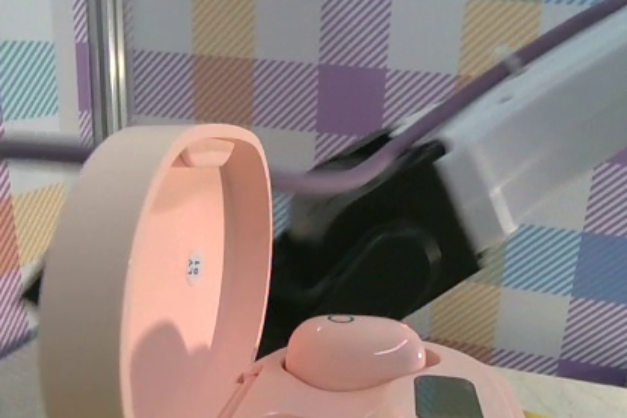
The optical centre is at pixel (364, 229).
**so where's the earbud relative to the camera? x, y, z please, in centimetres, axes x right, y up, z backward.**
(-0.3, -1.7, -8.2)

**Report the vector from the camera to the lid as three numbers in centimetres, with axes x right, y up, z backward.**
(-2.7, -0.5, -7.6)

